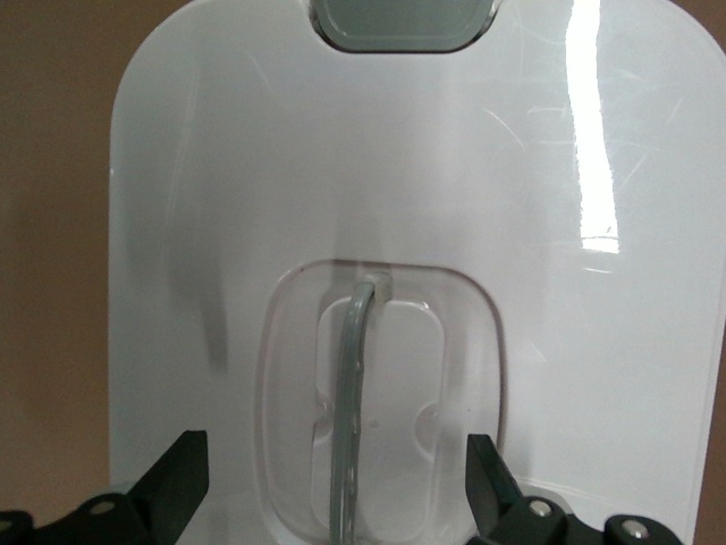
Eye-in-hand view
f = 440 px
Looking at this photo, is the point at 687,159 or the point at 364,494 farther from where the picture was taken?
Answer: the point at 364,494
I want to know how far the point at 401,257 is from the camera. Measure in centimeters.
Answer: 20.3 centimetres
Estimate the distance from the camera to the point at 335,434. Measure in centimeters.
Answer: 21.5 centimetres
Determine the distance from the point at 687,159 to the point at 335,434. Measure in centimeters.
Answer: 19.4 centimetres
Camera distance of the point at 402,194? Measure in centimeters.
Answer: 20.0 centimetres
